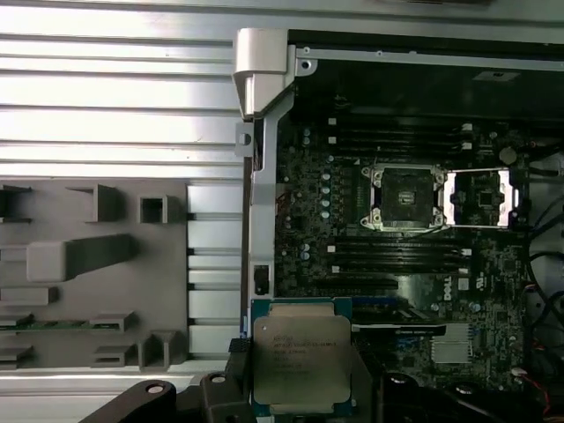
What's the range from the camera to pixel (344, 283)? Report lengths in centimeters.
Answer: Its depth is about 38.2 centimeters.
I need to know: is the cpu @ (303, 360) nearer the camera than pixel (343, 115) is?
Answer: yep
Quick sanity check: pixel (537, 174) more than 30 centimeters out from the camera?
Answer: yep
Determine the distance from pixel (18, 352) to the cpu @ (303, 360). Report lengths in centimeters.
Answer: Somewhere around 36.9 centimeters.
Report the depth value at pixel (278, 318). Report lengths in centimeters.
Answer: Maybe 15.1 centimeters.
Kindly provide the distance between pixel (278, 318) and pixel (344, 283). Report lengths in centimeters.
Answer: Somewhere around 24.3 centimeters.
